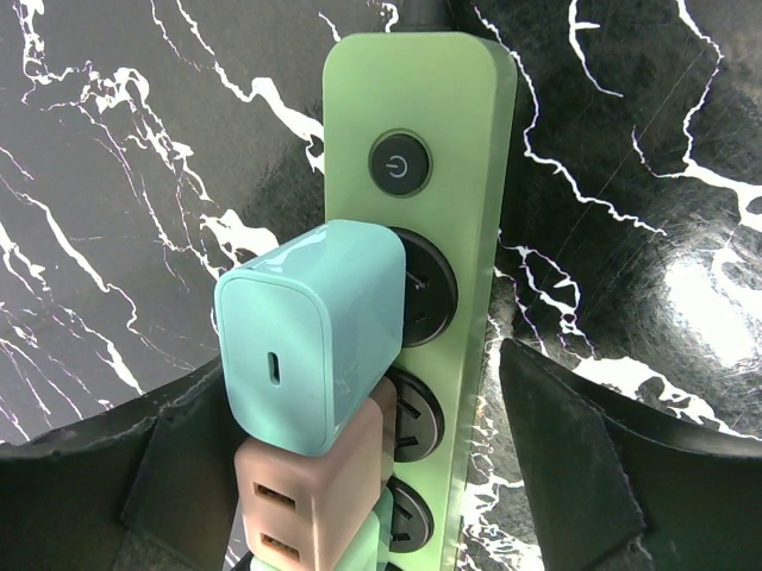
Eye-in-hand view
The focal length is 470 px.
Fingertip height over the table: 26mm.
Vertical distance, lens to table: 145mm.
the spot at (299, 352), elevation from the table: 76mm.
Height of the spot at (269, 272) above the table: 75mm.
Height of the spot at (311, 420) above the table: 77mm.
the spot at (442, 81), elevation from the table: 28mm.
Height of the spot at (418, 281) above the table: 31mm.
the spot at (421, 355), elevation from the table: 29mm.
